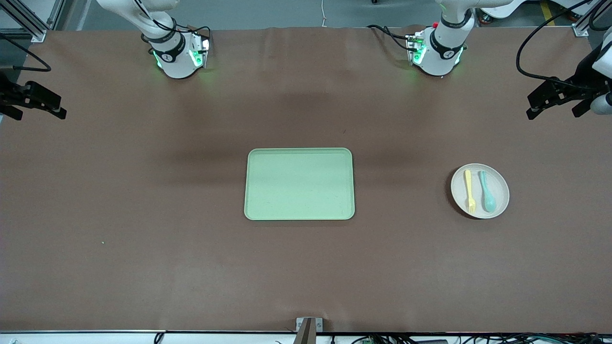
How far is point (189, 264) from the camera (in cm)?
104.2
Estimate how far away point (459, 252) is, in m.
1.039
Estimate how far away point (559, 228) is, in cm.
105.8
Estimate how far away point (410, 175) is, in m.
1.135
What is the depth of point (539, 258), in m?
1.024
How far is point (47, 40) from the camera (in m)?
1.382
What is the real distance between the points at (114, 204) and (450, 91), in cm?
133.7
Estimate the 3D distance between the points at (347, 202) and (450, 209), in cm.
35.4
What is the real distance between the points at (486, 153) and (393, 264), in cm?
54.5
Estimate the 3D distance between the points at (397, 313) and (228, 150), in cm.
80.4
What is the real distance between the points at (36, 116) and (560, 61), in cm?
212.8
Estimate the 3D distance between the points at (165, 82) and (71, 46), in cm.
47.5
